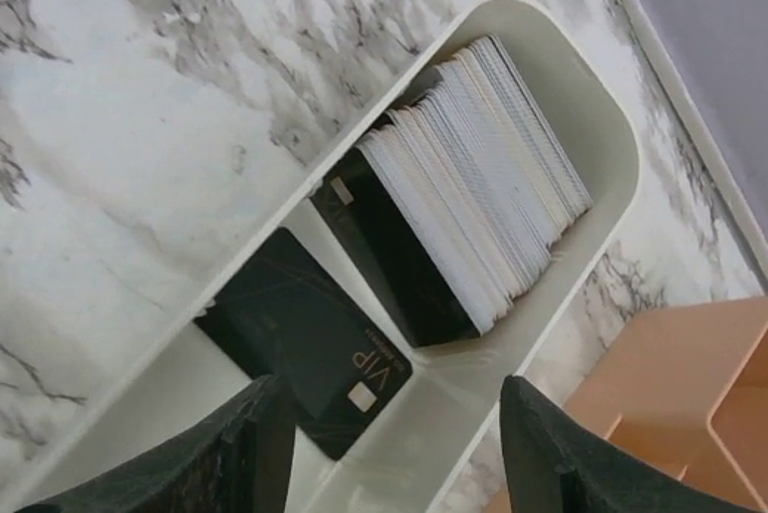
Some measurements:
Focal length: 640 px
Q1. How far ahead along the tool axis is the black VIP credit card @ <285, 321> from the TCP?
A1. 83 mm

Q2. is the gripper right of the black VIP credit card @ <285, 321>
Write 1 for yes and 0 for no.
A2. 1

